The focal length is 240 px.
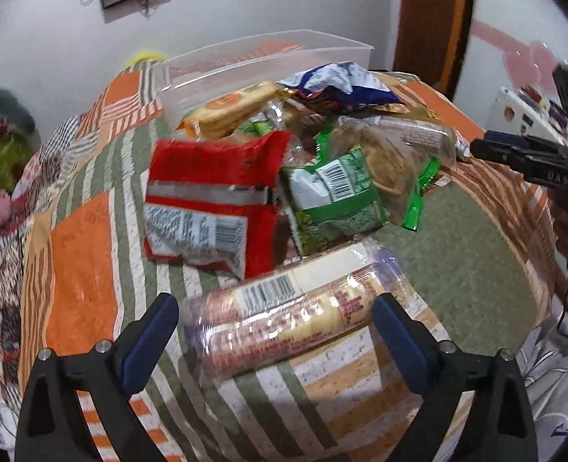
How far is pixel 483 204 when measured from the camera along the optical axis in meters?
0.161

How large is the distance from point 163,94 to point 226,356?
0.207 metres

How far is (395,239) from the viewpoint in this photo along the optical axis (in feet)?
0.493

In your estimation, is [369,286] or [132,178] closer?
[369,286]

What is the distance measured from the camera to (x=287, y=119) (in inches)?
7.84

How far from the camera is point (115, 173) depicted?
0.233 m

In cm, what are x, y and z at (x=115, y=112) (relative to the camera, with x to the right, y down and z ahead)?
(-44.8, -31.6, 47.8)

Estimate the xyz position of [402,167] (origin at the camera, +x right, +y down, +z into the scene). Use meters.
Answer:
(0.086, -0.045, 0.158)

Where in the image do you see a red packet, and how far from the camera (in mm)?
(213, 193), 128 mm

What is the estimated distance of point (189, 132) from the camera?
163mm

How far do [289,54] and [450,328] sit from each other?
266 mm

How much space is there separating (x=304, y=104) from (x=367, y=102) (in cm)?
5.8

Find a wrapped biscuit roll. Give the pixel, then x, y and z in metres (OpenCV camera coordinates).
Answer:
[288,312], at (0.002, 0.038, 0.109)

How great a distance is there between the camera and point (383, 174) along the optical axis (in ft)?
0.521

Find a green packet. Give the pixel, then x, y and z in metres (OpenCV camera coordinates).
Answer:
(335,193), at (0.029, -0.021, 0.134)

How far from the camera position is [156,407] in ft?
0.346

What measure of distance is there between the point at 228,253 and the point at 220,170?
0.047m

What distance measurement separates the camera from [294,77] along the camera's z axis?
197 mm

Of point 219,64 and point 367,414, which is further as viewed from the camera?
point 219,64

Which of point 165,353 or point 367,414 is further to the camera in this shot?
point 165,353
